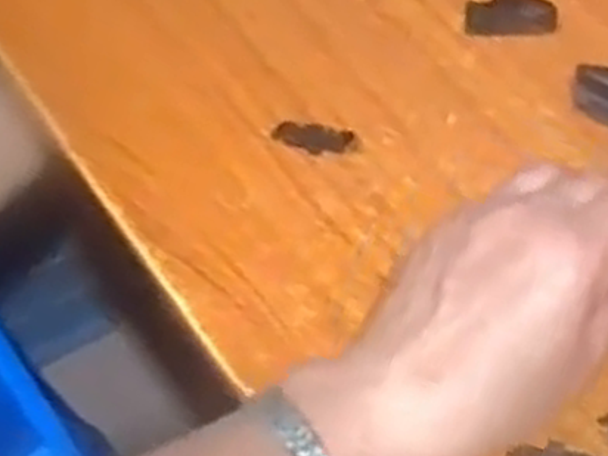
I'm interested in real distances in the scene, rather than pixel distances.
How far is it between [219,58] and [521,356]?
0.771ft

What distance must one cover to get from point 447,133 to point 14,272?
0.583 m

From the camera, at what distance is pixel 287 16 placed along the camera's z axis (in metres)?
0.542

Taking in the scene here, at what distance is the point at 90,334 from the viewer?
105.3 centimetres

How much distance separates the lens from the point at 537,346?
0.360 meters

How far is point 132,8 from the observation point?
551 mm

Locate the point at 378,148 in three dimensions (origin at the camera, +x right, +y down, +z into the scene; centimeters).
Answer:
(3.3, -3.4, 49.4)

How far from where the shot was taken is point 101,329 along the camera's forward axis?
1.056 metres

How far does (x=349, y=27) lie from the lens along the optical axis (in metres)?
0.535

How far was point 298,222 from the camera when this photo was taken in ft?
1.581

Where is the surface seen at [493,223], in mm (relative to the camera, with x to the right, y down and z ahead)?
(64, -2, 376)

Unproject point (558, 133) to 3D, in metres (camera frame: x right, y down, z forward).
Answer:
(0.111, -0.042, 0.484)

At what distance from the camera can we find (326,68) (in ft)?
1.714

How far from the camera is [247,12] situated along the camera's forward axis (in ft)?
1.788
